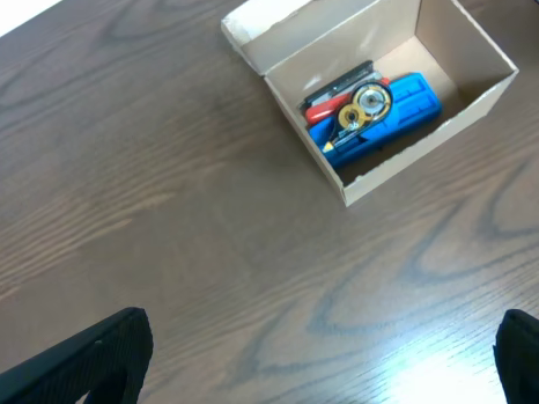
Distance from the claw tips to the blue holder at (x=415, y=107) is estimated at 36.4 centimeters.
